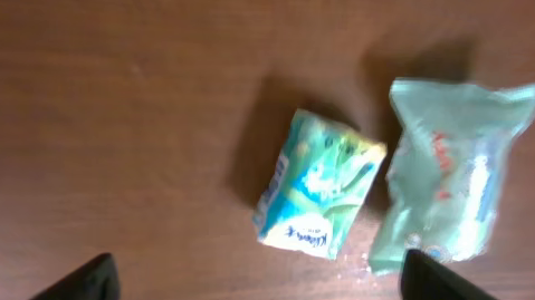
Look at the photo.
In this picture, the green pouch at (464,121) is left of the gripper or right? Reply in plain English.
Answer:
From what I can see, right.
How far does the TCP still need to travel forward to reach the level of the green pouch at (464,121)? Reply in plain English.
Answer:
Around 10.0 cm forward.
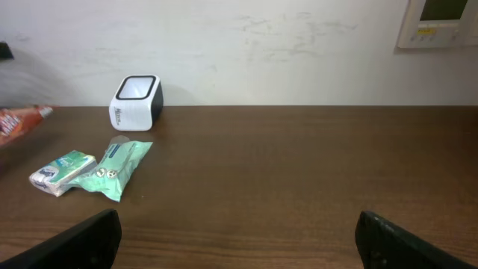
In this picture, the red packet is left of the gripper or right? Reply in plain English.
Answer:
From what I can see, left.
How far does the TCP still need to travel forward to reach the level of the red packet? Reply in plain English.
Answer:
Around 26.5 cm forward.
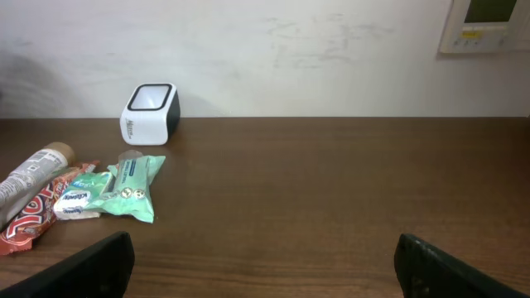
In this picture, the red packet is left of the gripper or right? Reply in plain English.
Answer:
From what I can see, left.
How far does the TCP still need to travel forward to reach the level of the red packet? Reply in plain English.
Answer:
Around 17.4 cm forward.
